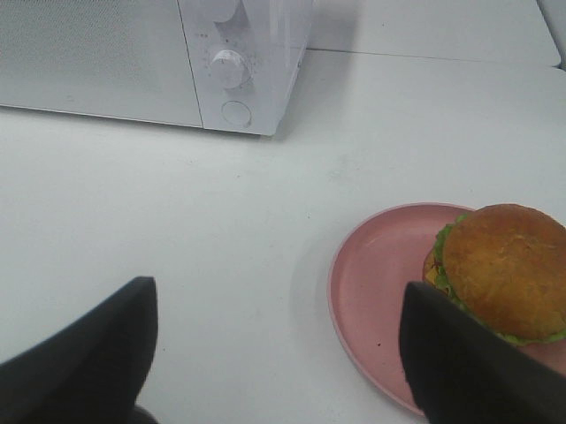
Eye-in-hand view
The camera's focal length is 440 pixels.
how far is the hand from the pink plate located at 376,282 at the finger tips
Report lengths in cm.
Approximately 30.2 centimeters.

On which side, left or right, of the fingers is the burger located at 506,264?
For the burger located at 506,264, it's right.

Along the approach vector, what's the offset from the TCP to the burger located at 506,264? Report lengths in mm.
It's 169 millimeters.

